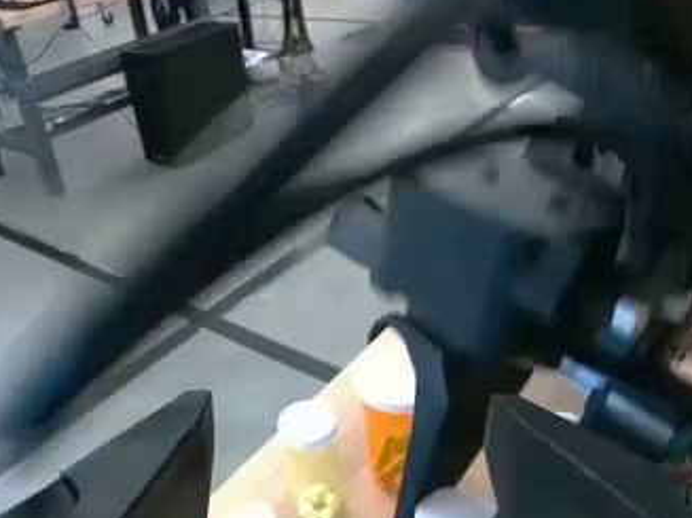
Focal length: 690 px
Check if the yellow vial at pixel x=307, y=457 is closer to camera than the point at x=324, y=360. Yep.
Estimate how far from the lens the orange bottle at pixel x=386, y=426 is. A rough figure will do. 1 ft or so.
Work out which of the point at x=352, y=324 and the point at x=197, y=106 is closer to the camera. The point at x=352, y=324 is in front.
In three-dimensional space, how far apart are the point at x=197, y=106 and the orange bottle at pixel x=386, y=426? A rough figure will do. About 10 ft, straight-line.
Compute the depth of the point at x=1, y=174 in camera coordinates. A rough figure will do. Approximately 11 ft.
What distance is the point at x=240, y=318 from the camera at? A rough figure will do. 7 ft from the camera.
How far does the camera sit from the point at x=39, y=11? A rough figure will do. Looks like 9 ft.
